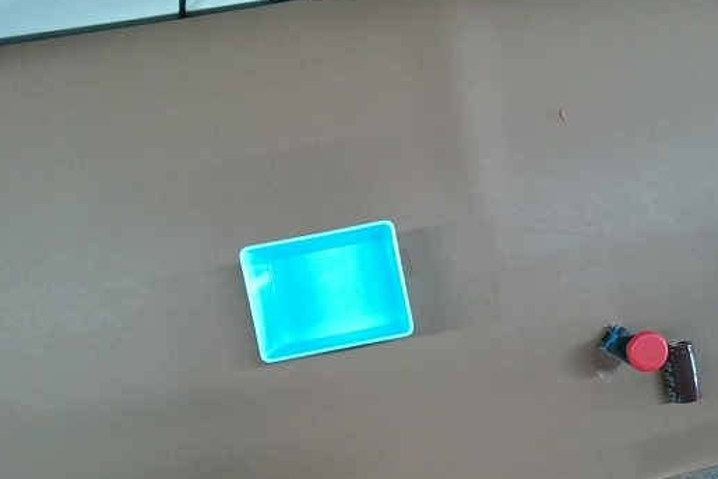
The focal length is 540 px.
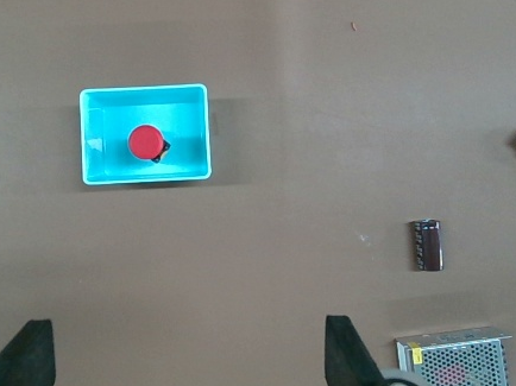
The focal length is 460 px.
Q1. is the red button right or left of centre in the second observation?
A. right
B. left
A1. B

